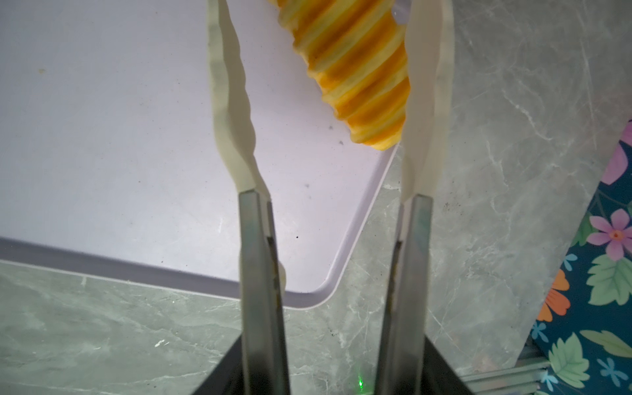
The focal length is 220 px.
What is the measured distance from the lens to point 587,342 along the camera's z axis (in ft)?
1.075

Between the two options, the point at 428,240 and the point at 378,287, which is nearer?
the point at 428,240

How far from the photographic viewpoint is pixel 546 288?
0.308 m

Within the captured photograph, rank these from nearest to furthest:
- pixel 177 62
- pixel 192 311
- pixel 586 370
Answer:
pixel 177 62 < pixel 192 311 < pixel 586 370

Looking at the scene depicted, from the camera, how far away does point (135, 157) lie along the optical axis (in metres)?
0.164

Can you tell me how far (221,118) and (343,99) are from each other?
0.090 meters

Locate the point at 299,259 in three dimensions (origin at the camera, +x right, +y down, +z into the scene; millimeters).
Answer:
(-31, 64, 218)

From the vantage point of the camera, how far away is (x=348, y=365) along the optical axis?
286 mm

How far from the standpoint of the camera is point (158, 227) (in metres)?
0.184

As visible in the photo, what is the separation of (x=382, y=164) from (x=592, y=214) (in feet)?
1.175

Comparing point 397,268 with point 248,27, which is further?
point 248,27

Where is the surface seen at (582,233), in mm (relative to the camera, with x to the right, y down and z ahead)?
(377, 61, 331)

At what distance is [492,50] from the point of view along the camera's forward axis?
18.9 centimetres

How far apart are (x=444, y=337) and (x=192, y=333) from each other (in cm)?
31.1

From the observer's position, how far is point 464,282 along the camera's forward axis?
0.900 ft

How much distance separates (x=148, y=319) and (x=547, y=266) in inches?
18.53

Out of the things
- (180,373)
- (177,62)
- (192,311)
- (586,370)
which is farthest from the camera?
(586,370)

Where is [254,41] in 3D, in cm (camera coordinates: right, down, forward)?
(-5.3, -9.7, 15.4)

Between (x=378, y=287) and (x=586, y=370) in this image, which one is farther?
(x=586, y=370)

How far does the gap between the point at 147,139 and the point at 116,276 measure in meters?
0.111

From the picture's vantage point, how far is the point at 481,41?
0.607 feet

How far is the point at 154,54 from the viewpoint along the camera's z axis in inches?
5.77

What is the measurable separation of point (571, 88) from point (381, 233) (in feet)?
0.740
